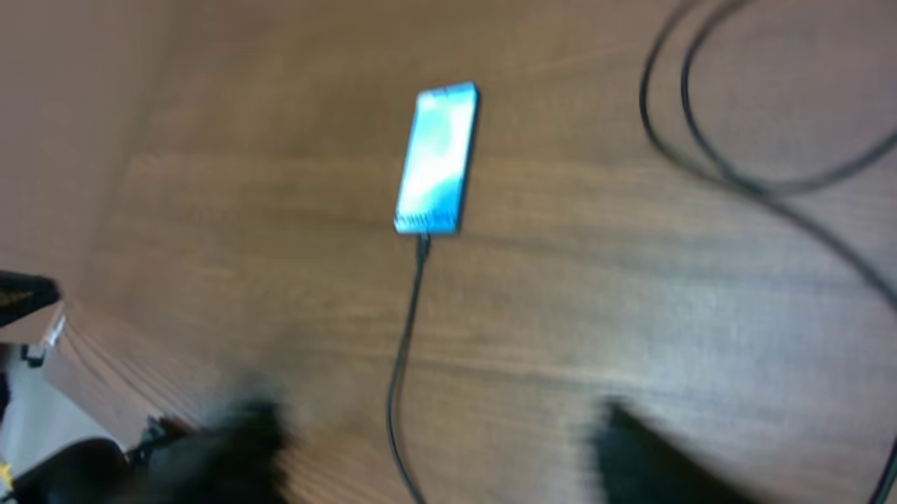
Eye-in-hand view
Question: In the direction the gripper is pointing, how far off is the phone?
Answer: about 36.4 cm

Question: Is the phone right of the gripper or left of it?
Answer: left

